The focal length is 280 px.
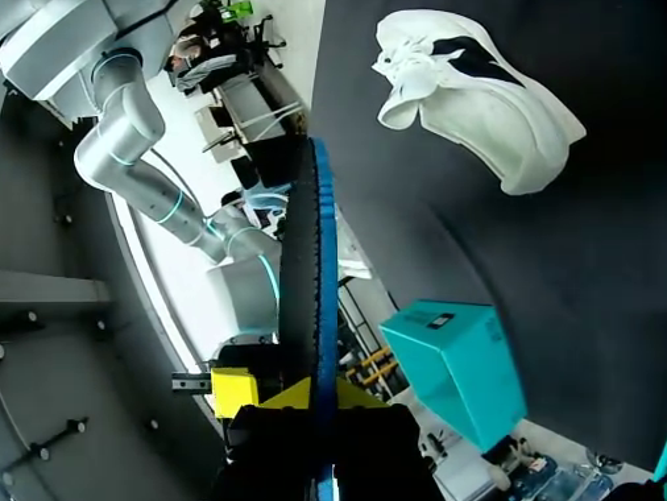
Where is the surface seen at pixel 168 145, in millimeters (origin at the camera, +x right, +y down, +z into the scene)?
(-2294, -1527, 3224)

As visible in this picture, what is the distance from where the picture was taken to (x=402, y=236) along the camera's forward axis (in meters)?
0.687

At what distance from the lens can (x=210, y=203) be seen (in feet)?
10.571

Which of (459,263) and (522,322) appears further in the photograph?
(459,263)

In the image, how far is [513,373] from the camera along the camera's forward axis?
1.454 ft

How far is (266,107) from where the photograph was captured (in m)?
3.574

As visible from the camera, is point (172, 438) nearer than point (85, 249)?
Yes

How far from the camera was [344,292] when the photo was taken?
327.4cm

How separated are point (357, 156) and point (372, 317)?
283.8cm

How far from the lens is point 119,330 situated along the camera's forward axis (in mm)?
2453

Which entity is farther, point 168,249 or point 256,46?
point 168,249

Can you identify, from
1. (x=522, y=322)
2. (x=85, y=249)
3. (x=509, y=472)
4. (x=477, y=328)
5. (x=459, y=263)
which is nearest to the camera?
(x=522, y=322)

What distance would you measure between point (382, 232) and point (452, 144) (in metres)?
0.439

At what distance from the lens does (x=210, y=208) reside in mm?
3213

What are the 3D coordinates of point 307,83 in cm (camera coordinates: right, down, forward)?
(-23.5, -163.5, 236.3)

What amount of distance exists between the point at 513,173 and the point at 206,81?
2.900 m

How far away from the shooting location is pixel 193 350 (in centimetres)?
296.0

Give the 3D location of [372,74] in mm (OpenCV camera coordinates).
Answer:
(72, -323, 432)

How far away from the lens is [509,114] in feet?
0.633

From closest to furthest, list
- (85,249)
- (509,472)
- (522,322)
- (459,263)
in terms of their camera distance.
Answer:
(522,322) < (459,263) < (509,472) < (85,249)

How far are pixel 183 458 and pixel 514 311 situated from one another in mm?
3555

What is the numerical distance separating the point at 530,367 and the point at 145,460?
3185mm

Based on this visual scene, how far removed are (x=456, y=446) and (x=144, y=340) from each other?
3899 millimetres
